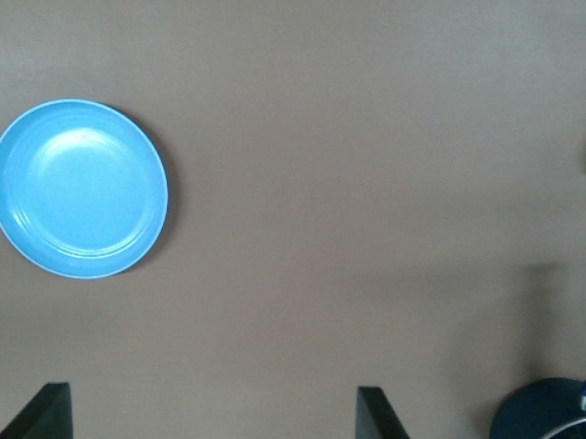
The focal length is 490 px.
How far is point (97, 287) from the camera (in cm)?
58.1
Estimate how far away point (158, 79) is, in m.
0.524
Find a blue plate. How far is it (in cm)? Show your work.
Location: (78, 188)
Edges: (78, 99), (78, 277)
Apparent size = 277 - 99 = 178 px
True size ≈ 19.9 cm
Distance from the camera = focal length * true size / apparent size = 490 * 19.9 / 178 = 54.8 cm
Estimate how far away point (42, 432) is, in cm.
12.8
